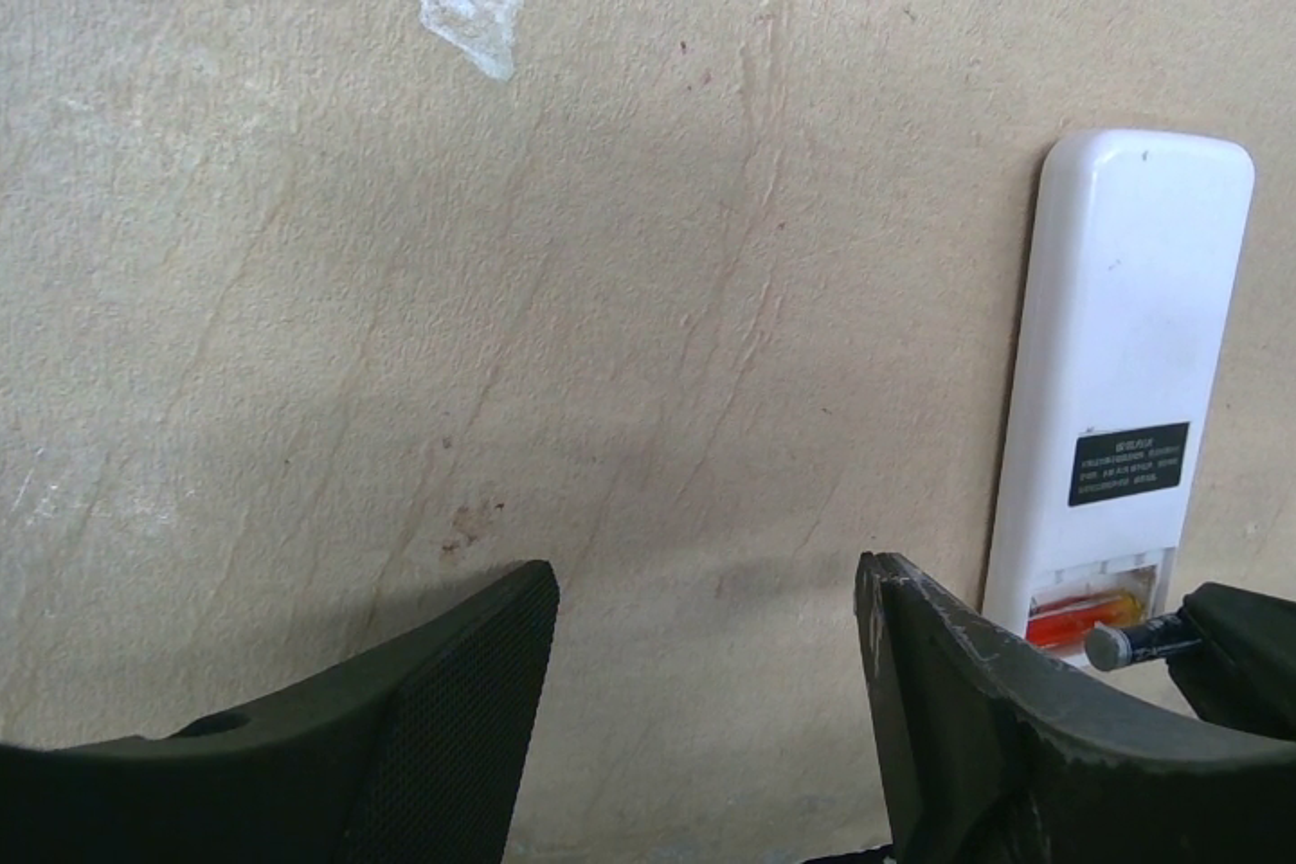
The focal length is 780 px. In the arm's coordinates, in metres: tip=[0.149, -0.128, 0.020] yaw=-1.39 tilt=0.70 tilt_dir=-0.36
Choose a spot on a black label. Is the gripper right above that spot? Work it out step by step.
Black label: at (1129, 463)
Going straight down, the gripper lands at: (689, 537)
Gap right in the image: about 0.103 m
Gap up in the image: about 0.010 m
Image right, in the arm's axes = (cos(yaw), sin(yaw)) = (cos(-1.39), sin(-1.39)) = (0.180, -0.984)
Image up, in the arm's axes = (-sin(yaw), cos(yaw)) = (0.984, 0.180)
Move = gap right * image right + gap up * image up = 0.103 * (0.180, -0.984) + 0.010 * (0.984, 0.180) = (0.028, -0.100) m
Target = tip + move = (0.149, -0.128) + (0.028, -0.100) = (0.177, -0.228) m
Length of the move = sqrt(0.028^2 + (-0.100)^2) = 0.104 m
Lined up (within 0.02 m)? 0.104 >= 0.02, so no
